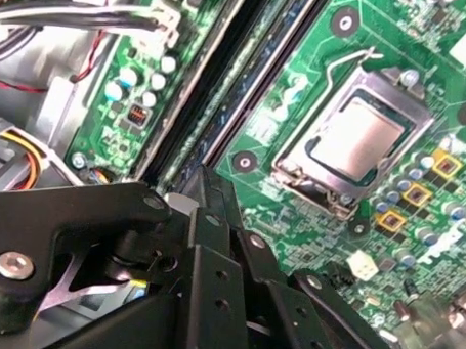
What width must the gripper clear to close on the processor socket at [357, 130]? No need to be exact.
7 centimeters.
